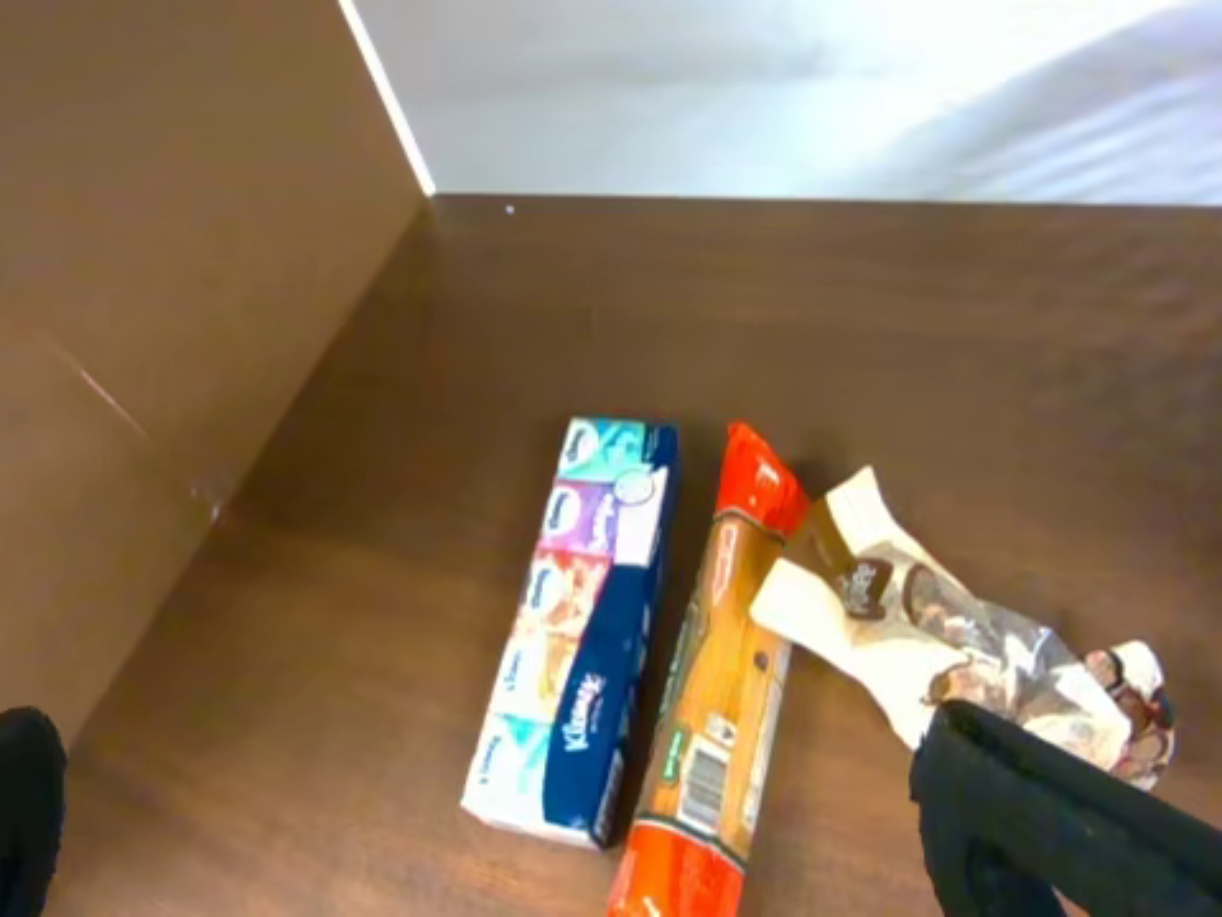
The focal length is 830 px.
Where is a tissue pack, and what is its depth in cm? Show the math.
Pixel: (581, 625)
Endpoints: (533, 834), (619, 420)
Apparent span = √((619 − 533)² + (834 − 420)²) = 423 px
True span ≈ 26.6 cm
Distance = focal length × true span / apparent span = 830 × 26.6 / 423 = 52.2 cm
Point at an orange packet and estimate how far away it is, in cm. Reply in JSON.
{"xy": [716, 676], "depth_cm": 44.4}
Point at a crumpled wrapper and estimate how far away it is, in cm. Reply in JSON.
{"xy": [950, 625], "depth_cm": 43.8}
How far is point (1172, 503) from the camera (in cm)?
48.2
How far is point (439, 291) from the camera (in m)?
0.798
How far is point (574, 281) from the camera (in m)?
0.752
